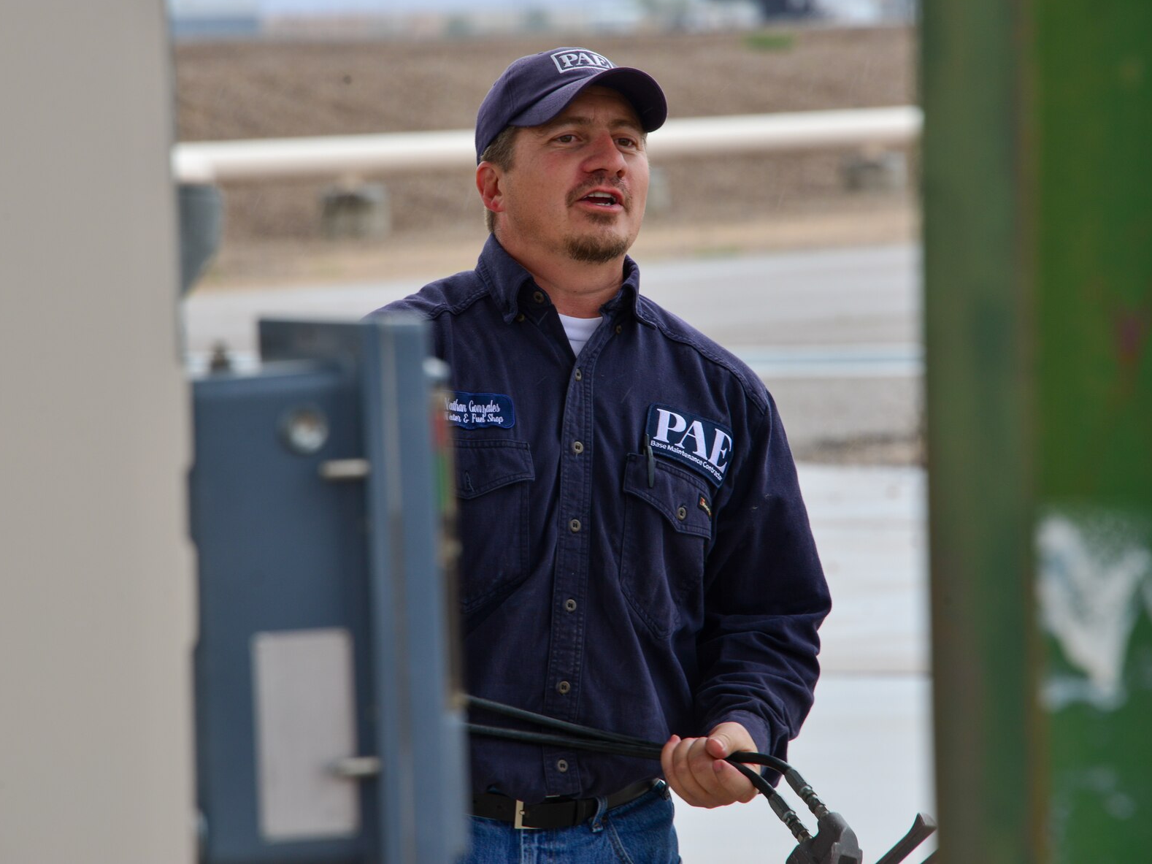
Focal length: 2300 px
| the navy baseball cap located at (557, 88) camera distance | 319cm |
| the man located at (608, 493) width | 44cm |
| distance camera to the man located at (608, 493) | 303cm |
